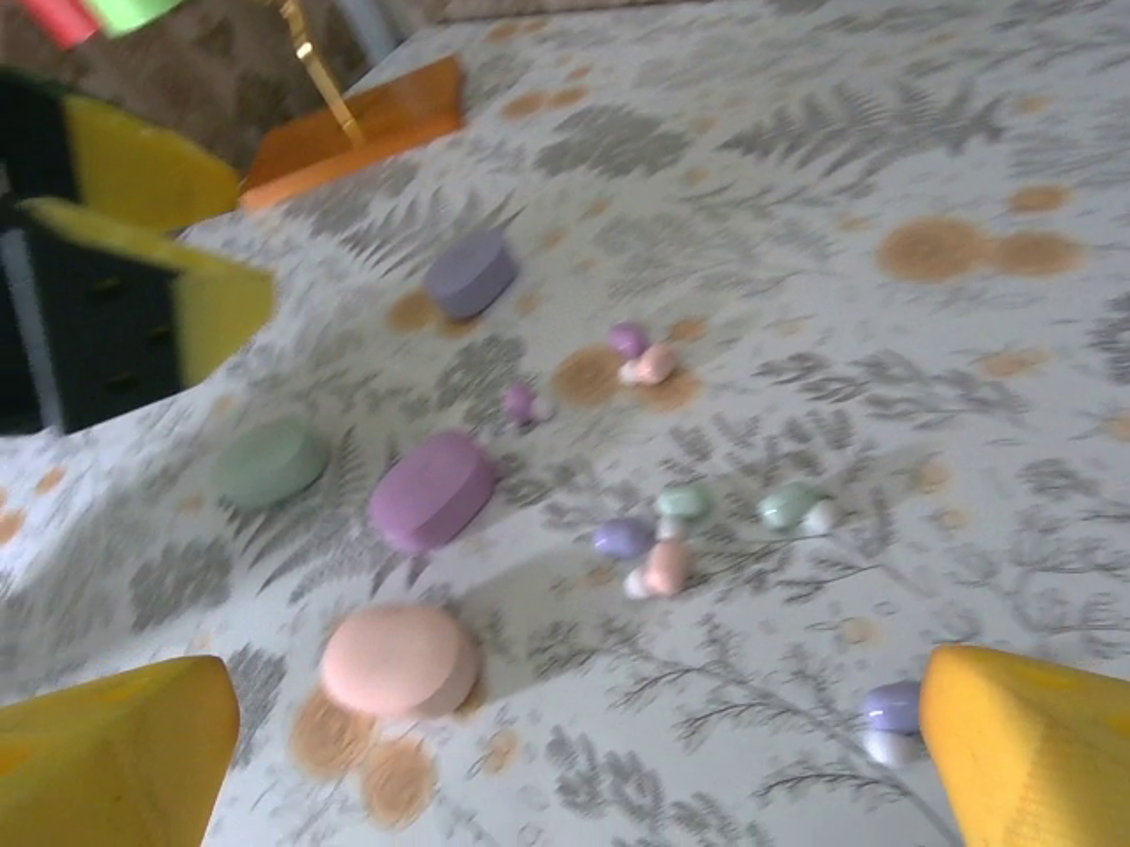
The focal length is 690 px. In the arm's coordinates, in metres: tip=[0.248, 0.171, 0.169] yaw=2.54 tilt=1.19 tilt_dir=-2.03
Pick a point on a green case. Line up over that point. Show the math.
Green case: at (271, 464)
Spot straight below the gripper: below the picture
Gap right in the picture ≈ -0.204 m
Gap up in the picture ≈ 0.186 m
Picture right, in the arm's axes = (cos(yaw), sin(yaw)) = (cos(2.54), sin(2.54)) = (-0.824, 0.566)
Picture up, in the arm's axes = (-sin(yaw), cos(yaw)) = (-0.566, -0.824)
Move = gap right × picture right + gap up × picture up = -0.204 × (-0.824, 0.566) + 0.186 × (-0.566, -0.824) = (0.063, -0.269) m
New position = tip + move = (0.248, 0.171) + (0.063, -0.269) = (0.311, -0.098) m
Distance to move = √(0.063² + (-0.269)²) = 0.276 m
Already lined up (within 0.02 m)? 0.276 ≥ 0.02, so no
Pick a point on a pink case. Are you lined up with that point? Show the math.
Pink case: at (399, 659)
Spot straight below the gripper: below the picture
Gap right in the picture ≈ -0.111 m
Gap up in the picture ≈ 0.070 m
Picture right, in the arm's axes = (cos(yaw), sin(yaw)) = (cos(2.54), sin(2.54)) = (-0.824, 0.566)
Picture up, in the arm's axes = (-sin(yaw), cos(yaw)) = (-0.566, -0.824)
Move = gap right × picture right + gap up × picture up = -0.111 × (-0.824, 0.566) + 0.070 × (-0.566, -0.824) = (0.052, -0.121) m
New position = tip + move = (0.248, 0.171) + (0.052, -0.121) = (0.300, 0.050) m
Distance to move = √(0.052² + (-0.121)²) = 0.132 m
Lined up (within 0.02 m)? 0.132 ≥ 0.02, so no
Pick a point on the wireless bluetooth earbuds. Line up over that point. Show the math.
Wireless bluetooth earbuds: at (668, 565)
Spot straight below the gripper: below the picture
Gap right in the picture ≈ -0.010 m
Gap up in the picture ≈ 0.098 m
Picture right, in the arm's axes = (cos(yaw), sin(yaw)) = (cos(2.54), sin(2.54)) = (-0.824, 0.566)
Picture up, in the arm's axes = (-sin(yaw), cos(yaw)) = (-0.566, -0.824)
Move = gap right × picture right + gap up × picture up = -0.010 × (-0.824, 0.566) + 0.098 × (-0.566, -0.824) = (-0.047, -0.086) m
New position = tip + move = (0.248, 0.171) + (-0.047, -0.086) = (0.201, 0.085) m
Distance to move = √((-0.047)² + (-0.086)²) = 0.098 m
Already lined up (within 0.02 m)? 0.098 ≥ 0.02, so no
